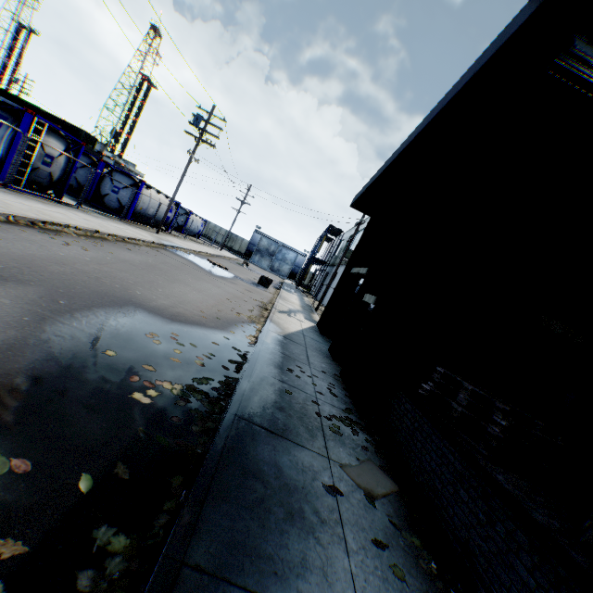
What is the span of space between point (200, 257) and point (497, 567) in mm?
22635

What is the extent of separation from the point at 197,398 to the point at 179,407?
15.0 inches

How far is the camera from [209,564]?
1.98 m

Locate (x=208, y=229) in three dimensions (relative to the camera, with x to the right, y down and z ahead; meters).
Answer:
(-17.48, -13.27, 58.56)

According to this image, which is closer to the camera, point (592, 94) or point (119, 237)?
point (592, 94)

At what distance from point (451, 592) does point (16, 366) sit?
4816mm

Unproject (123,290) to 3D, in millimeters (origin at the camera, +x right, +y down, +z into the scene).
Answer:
(-4102, -143, 7039)

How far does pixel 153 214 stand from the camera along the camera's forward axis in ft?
76.9

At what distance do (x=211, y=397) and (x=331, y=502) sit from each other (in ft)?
7.10

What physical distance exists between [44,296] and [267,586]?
209 inches

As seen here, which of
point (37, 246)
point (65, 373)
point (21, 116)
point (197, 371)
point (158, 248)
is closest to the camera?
point (65, 373)

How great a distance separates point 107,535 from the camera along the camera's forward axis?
2039mm

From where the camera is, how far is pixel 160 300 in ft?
25.1

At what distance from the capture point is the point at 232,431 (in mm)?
3475

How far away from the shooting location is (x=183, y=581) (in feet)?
5.97

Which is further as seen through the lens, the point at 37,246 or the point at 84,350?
the point at 37,246

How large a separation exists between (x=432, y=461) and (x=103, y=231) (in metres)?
13.7

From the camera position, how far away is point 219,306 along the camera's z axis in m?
10.1

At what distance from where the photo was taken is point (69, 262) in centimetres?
709

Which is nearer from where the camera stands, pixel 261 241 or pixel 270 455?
pixel 270 455

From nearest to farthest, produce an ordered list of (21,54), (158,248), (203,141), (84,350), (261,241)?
(84,350) → (158,248) → (203,141) → (261,241) → (21,54)

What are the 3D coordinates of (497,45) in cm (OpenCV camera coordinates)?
(253, -316, 373)

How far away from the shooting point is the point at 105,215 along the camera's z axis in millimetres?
17547
